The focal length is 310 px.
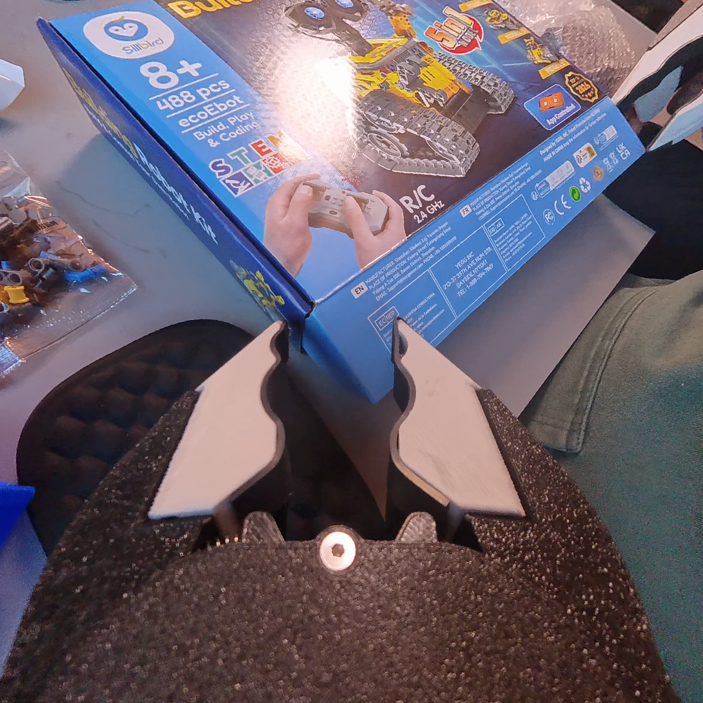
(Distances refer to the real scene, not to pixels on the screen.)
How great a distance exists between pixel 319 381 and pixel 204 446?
116mm

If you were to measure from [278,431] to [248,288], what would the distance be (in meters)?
0.129

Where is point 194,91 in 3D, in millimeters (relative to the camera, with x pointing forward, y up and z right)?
(167, 140, -85)

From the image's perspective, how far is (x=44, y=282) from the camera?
0.556ft

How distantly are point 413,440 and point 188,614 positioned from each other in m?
0.054

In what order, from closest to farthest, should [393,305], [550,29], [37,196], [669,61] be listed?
[393,305] < [37,196] < [669,61] < [550,29]

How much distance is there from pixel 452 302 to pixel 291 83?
0.159 meters

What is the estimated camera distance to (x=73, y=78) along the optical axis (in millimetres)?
183

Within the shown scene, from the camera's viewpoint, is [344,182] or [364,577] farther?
[344,182]

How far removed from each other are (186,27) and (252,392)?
232 mm

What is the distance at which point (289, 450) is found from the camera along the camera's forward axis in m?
0.155

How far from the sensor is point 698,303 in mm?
218

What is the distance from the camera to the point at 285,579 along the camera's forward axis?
0.048 metres

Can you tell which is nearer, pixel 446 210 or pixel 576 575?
pixel 576 575

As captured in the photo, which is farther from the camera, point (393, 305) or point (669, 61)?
point (669, 61)

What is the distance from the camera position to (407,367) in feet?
0.340

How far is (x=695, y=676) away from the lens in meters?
0.133

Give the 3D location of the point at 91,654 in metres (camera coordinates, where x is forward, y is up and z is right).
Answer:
(0.040, -0.041, -0.035)

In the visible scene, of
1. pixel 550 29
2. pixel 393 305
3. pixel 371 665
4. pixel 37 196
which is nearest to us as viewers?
pixel 371 665

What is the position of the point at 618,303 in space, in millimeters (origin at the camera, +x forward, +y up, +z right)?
(251, 38, 213)

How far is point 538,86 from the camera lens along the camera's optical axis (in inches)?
8.94

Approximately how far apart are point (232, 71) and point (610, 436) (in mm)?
304

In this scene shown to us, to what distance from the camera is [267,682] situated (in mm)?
38
